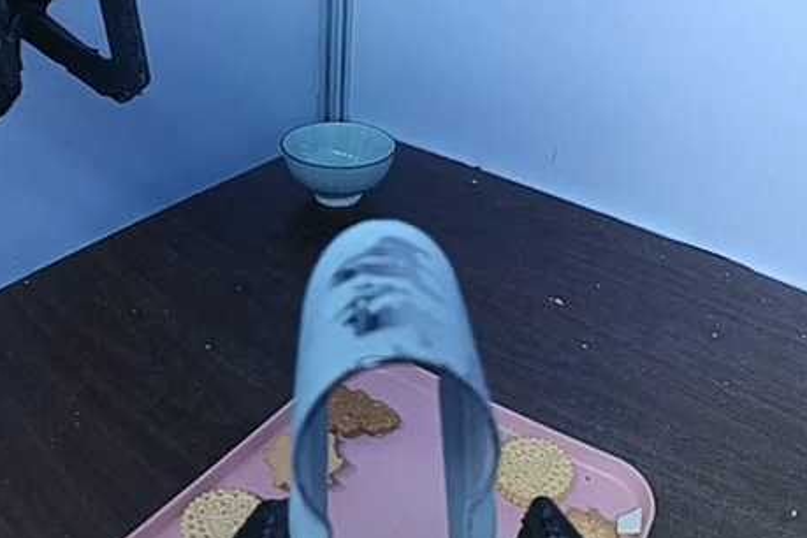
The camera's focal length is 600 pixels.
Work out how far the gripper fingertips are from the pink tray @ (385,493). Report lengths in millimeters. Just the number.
236
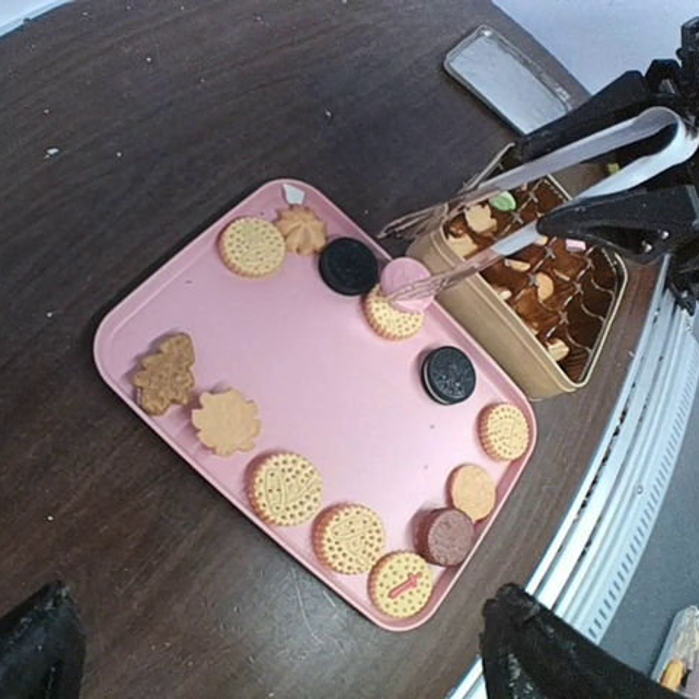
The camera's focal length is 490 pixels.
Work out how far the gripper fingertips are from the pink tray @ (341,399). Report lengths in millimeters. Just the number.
257
